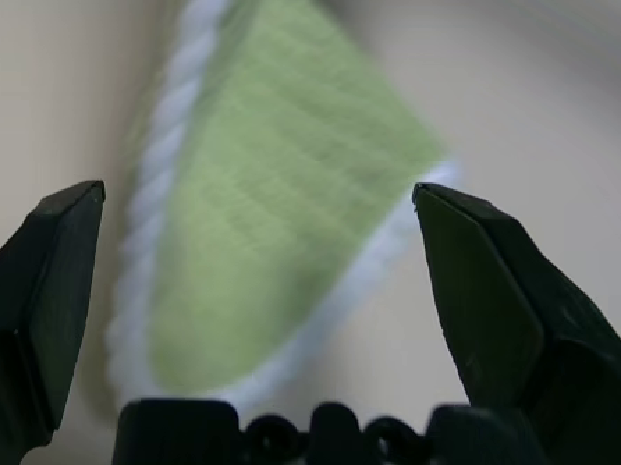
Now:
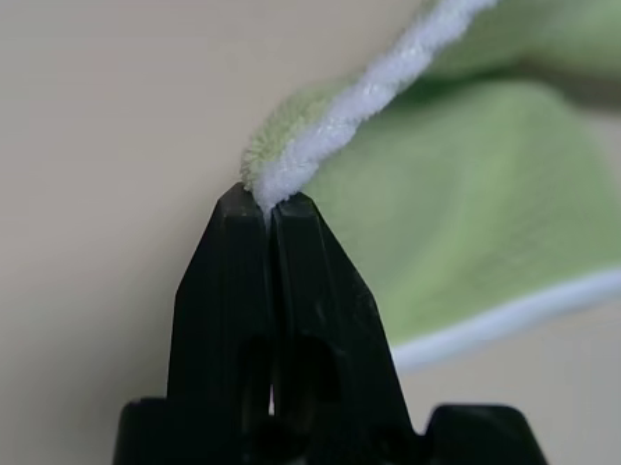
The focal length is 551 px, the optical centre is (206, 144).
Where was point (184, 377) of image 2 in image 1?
on the gripper
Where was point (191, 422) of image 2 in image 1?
on the gripper
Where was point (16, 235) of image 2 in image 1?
out of view
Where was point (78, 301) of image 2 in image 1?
out of view
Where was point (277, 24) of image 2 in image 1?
out of view
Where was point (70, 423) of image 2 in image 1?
out of view
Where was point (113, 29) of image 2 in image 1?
out of view
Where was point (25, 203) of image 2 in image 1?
out of view
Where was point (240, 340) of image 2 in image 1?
on the gripper
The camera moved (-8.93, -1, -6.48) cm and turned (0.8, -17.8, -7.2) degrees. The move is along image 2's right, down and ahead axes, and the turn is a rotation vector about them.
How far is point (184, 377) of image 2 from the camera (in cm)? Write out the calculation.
In image 1: it moves with the camera, so can't triangulate
Estimated depth ≈ 7.1 cm
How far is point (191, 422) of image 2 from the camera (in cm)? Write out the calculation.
In image 1: it moves with the camera, so can't triangulate
Estimated depth ≈ 6.0 cm
